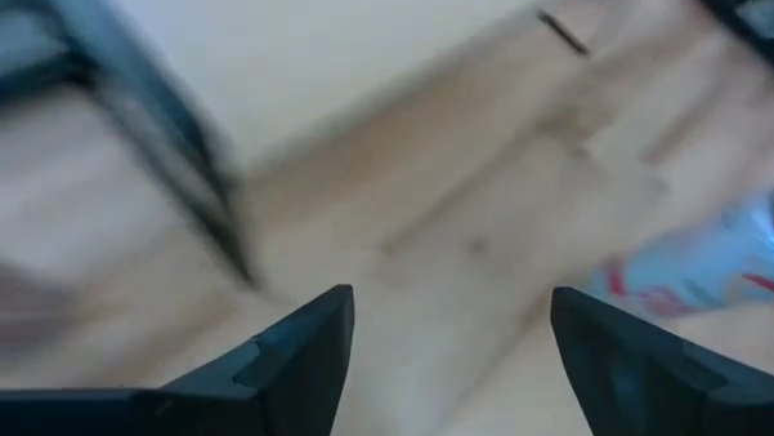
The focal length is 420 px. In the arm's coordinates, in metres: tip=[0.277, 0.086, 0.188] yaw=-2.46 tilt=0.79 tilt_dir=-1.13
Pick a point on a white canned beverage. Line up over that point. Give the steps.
White canned beverage: at (748, 258)
Spot straight below the gripper: (365, 369)
Error right in the image ≈ 0.179 m
Error up in the image ≈ 0.046 m
Image right, in the arm's axes = (cos(yaw), sin(yaw)) = (cos(-2.46), sin(-2.46)) = (-0.777, -0.630)
Image up, in the arm's axes = (-sin(yaw), cos(yaw)) = (0.630, -0.777)
Move = error right * image right + error up * image up = 0.179 * (-0.777, -0.630) + 0.046 * (0.630, -0.777) = (-0.110, -0.149) m
New position = tip + move = (0.277, 0.086) + (-0.110, -0.149) = (0.167, -0.063) m
Length of the move = sqrt((-0.110)^2 + (-0.149)^2) = 0.185 m
Lined up already (within 0.02 m)? 0.185 >= 0.02, so no
